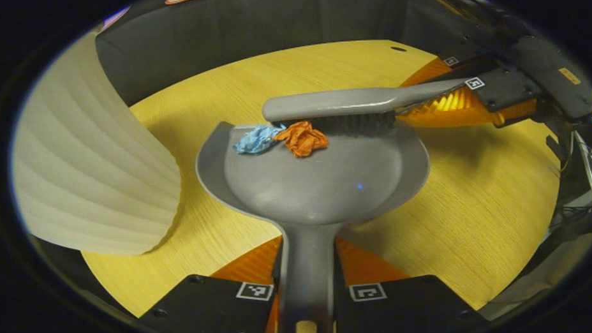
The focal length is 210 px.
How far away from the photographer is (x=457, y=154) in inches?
9.46

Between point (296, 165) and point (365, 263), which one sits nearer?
point (365, 263)

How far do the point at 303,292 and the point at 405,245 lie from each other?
15.1 centimetres

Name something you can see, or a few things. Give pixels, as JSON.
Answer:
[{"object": "yellow wooden bench", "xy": [478, 205]}]

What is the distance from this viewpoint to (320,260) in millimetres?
100

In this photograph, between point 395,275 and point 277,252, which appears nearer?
point 395,275

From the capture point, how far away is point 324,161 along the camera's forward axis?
0.635 ft

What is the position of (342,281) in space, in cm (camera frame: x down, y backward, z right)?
(5.8, -7.5, 2.0)

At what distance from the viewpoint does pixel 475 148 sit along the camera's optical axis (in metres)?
0.243

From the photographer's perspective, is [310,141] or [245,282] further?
[310,141]

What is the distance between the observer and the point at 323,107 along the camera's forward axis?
0.597 feet

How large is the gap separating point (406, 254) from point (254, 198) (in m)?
0.167

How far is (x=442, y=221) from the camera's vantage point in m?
0.187

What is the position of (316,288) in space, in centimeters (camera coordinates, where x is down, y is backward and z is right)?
(6.8, -8.4, 0.9)

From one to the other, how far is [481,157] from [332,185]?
27.7 cm

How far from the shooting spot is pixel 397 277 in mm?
73

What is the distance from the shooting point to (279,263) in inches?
3.74

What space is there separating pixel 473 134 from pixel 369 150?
0.267m
